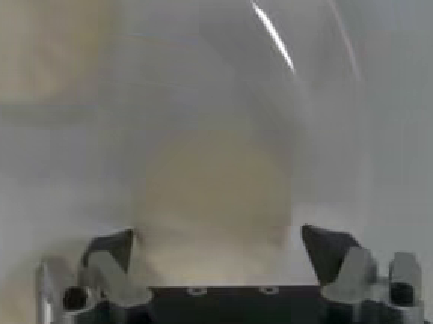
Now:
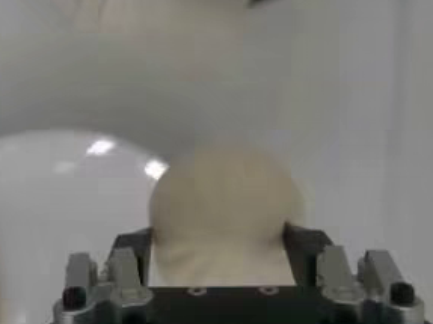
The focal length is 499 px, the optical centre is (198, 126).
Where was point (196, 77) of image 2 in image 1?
out of view
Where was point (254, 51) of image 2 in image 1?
out of view
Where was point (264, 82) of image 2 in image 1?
out of view
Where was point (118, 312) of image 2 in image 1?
on the gripper
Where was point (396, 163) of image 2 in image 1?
out of view
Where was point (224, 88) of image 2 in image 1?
out of view
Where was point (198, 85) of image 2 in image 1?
out of view
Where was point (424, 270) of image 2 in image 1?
out of view
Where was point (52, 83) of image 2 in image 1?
out of view
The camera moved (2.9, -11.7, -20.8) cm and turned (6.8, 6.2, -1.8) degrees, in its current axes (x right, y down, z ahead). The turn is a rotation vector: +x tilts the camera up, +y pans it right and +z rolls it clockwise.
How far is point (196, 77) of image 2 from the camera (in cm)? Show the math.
In image 1: out of view, so can't triangulate
Estimated depth ≈ 48.6 cm
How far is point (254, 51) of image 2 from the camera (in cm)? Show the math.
In image 1: out of view, so can't triangulate
Estimated depth ≈ 51.0 cm
